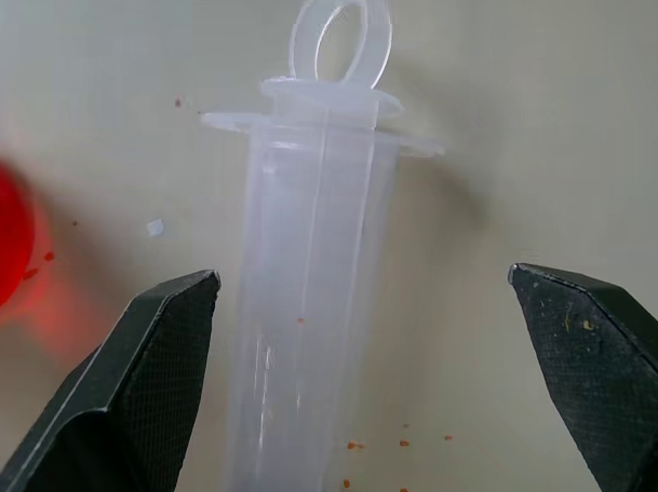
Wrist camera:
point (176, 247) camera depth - 140 mm
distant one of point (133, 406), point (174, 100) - Point (174, 100)
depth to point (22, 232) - 144 mm
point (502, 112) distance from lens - 125 mm
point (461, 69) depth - 123 mm
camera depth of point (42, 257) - 148 mm
